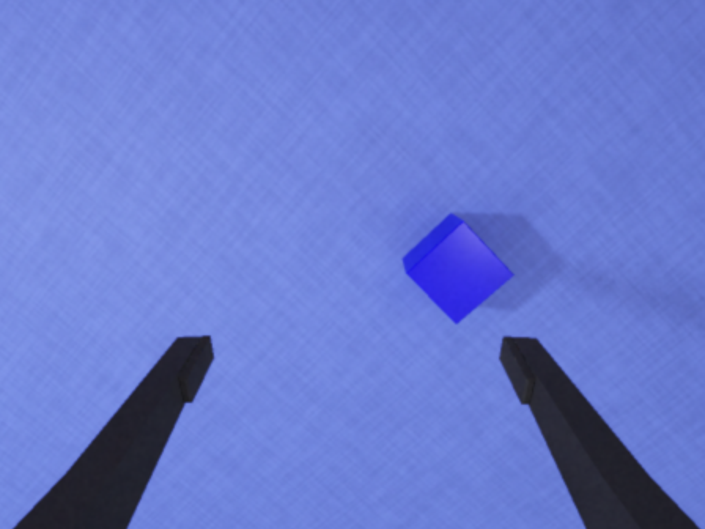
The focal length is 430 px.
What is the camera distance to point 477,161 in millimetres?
239

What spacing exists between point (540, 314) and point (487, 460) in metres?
0.104

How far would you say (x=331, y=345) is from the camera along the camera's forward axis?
0.268 m

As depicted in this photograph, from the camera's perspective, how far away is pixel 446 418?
274mm

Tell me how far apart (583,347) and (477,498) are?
12.3 cm

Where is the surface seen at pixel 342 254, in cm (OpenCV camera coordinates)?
(-0.6, -0.6, 25.5)

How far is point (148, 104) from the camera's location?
24.3cm

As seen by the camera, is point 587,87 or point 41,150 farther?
point 41,150

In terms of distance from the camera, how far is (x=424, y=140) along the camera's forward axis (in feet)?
0.782

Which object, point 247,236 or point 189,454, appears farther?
point 189,454

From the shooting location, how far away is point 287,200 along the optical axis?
250 mm

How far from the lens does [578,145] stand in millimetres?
234

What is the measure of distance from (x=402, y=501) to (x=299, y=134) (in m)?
0.246

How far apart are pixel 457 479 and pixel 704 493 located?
0.158 m

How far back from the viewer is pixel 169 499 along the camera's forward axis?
300mm

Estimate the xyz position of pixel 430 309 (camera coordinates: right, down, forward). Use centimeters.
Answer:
(4.7, 2.7, 25.9)
